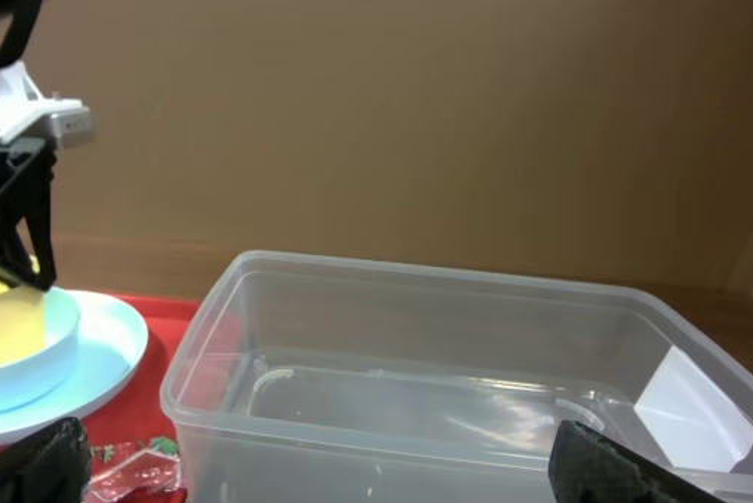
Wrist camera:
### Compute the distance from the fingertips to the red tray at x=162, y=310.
15.6 inches.

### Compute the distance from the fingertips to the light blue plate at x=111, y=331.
14.6 inches.

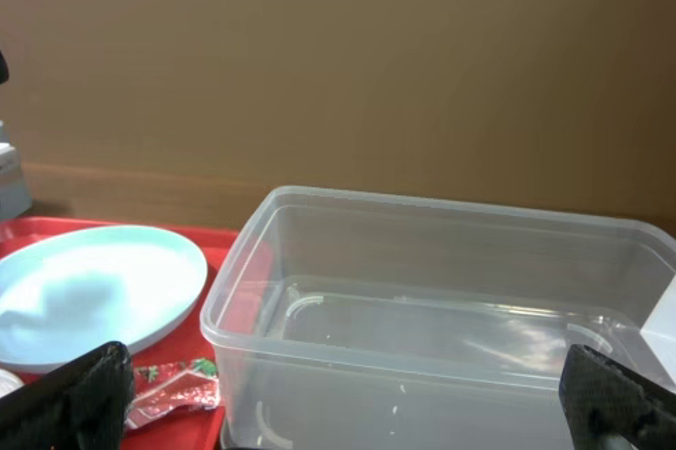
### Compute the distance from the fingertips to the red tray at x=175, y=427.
9.1 inches.

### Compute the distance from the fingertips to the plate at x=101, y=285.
14.5 inches.

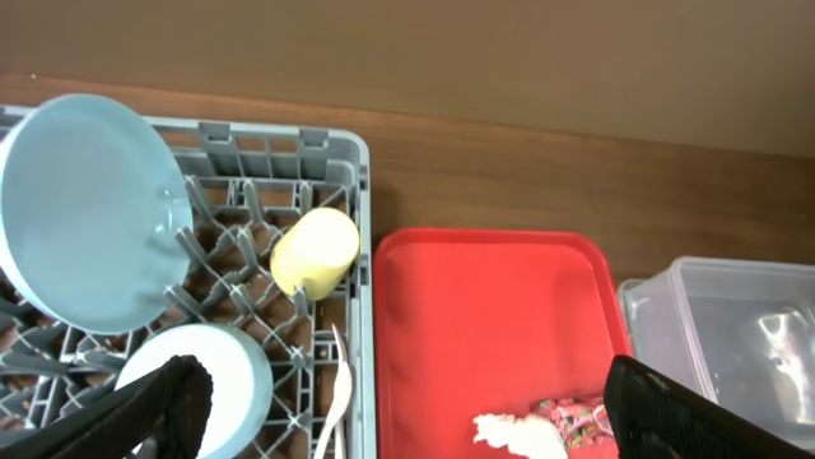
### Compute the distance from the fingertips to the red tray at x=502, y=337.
15.7 inches.

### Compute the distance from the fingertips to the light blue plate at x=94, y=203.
13.6 inches.

